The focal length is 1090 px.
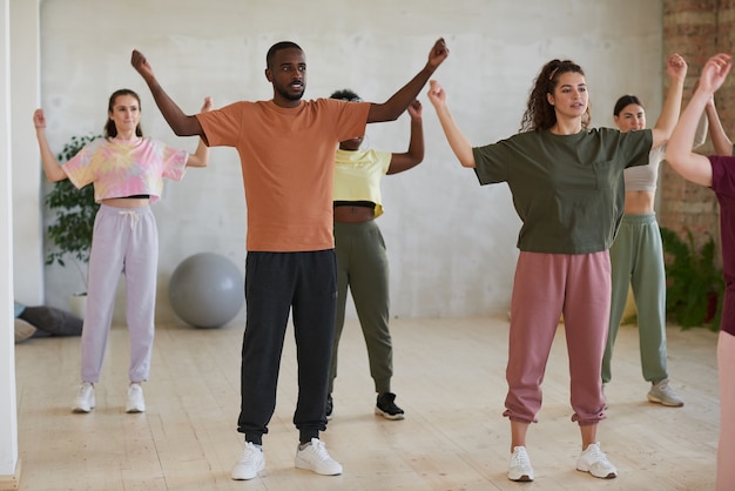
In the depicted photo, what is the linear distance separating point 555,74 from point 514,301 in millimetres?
857

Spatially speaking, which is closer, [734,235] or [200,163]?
[734,235]

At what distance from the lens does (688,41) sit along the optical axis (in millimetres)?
8680

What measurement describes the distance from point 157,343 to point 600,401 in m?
3.95

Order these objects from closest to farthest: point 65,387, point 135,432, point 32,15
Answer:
point 135,432 < point 65,387 < point 32,15

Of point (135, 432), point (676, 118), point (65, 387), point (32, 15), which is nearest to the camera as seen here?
point (676, 118)

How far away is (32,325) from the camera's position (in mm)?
7434

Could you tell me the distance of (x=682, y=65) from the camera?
3791mm

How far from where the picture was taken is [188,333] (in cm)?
780

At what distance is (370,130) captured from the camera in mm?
8586

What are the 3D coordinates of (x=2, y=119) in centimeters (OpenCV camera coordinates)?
(-130, -45, 390)

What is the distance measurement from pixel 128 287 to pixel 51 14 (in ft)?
11.1

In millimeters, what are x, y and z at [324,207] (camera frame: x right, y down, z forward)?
(-157, -140, 4008)

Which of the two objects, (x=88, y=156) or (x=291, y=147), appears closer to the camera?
(x=291, y=147)

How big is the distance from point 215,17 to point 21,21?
1.41 m

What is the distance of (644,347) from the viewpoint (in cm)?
542

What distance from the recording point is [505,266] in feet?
29.2

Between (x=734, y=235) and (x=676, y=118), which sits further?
(x=676, y=118)

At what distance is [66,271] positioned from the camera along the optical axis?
8.12 meters

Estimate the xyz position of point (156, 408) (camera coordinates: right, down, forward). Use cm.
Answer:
(-104, 80, 536)

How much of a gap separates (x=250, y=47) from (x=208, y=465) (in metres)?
4.63

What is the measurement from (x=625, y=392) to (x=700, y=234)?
329 cm

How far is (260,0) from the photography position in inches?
327
